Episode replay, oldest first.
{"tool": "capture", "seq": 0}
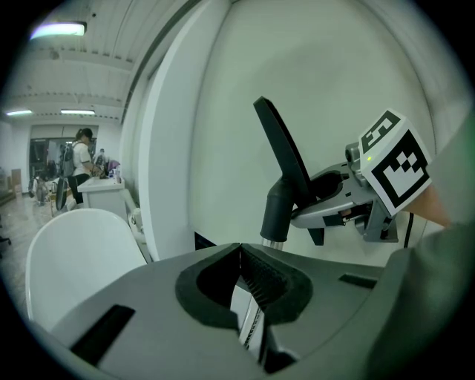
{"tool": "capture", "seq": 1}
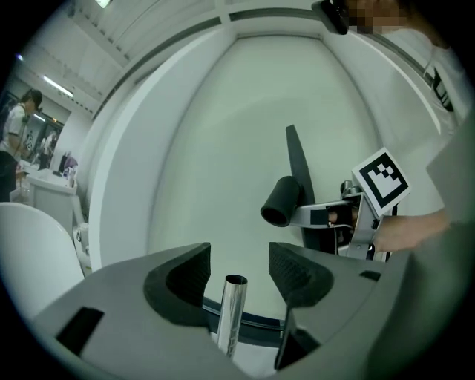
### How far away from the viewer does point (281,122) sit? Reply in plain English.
Point (281,122) appears at a camera distance of 29.4 cm.

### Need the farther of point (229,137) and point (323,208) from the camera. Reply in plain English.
Of point (229,137) and point (323,208), the one farther from the camera is point (229,137).

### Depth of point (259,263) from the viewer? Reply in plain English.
From the lens, point (259,263) is about 23.1 cm away.

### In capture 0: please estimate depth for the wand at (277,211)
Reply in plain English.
From the lens, the wand at (277,211) is about 13.7 cm away.

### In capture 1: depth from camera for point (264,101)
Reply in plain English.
By my estimate, point (264,101) is 32.5 cm from the camera.

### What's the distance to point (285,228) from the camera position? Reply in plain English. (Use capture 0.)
From the lens, point (285,228) is about 13.6 cm away.

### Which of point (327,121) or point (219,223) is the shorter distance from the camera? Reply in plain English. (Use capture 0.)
In the depth comparison of point (327,121) and point (219,223), the closer one is point (327,121).

